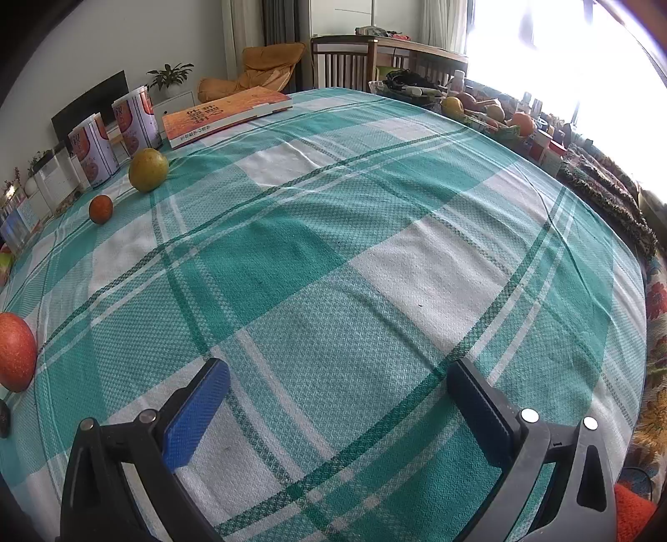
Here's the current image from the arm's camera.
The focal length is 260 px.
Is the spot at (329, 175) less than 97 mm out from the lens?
no

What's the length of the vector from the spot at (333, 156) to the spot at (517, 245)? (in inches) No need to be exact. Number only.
7

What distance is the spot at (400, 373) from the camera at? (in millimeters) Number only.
108

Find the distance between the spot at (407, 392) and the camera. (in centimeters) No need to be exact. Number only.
10

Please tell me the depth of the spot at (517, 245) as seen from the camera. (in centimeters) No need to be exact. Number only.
16

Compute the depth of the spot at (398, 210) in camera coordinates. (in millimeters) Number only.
175

